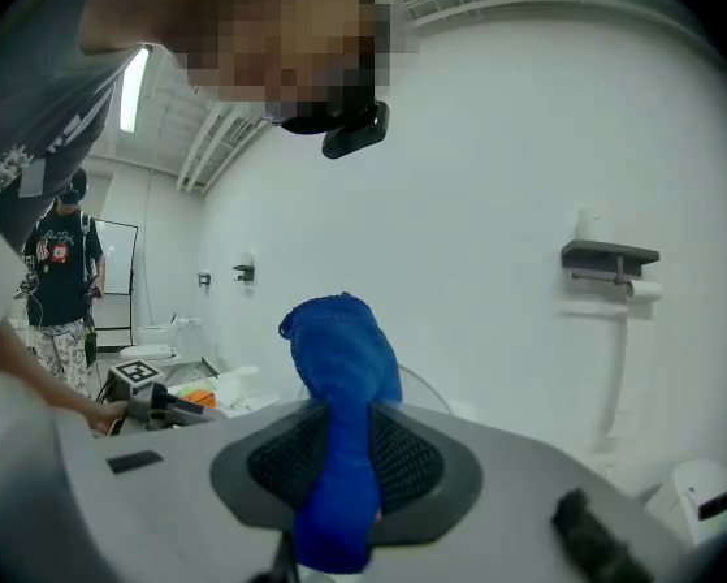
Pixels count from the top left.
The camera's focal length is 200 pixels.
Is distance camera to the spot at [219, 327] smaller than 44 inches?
Nope.
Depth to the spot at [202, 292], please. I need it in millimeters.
2056 millimeters.
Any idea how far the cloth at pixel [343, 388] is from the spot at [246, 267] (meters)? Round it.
1.41 meters.
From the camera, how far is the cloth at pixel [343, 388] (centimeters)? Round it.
10 centimeters.
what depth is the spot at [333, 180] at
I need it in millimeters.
920 millimeters.
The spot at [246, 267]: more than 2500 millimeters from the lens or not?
Nope.
